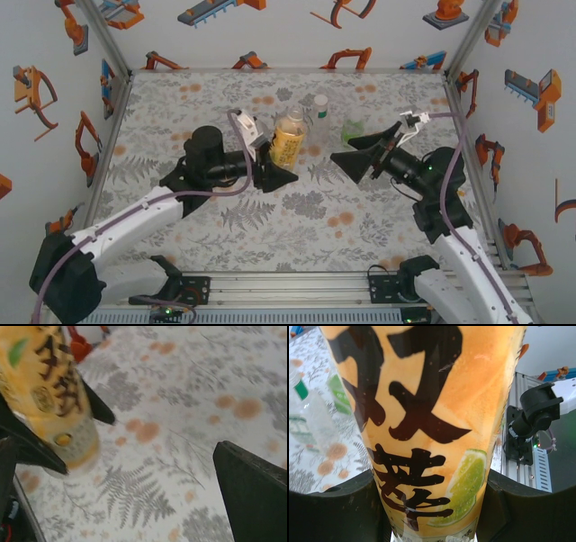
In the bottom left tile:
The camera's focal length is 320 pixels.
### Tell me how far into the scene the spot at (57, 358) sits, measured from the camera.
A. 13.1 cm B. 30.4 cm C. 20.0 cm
C. 20.0 cm

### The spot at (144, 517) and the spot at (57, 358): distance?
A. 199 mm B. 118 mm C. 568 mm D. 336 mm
D. 336 mm

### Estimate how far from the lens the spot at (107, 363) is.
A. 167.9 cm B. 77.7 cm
B. 77.7 cm

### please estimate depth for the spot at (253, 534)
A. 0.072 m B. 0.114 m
B. 0.114 m

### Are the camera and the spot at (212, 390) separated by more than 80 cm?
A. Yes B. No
B. No

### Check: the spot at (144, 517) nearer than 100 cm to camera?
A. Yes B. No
A. Yes

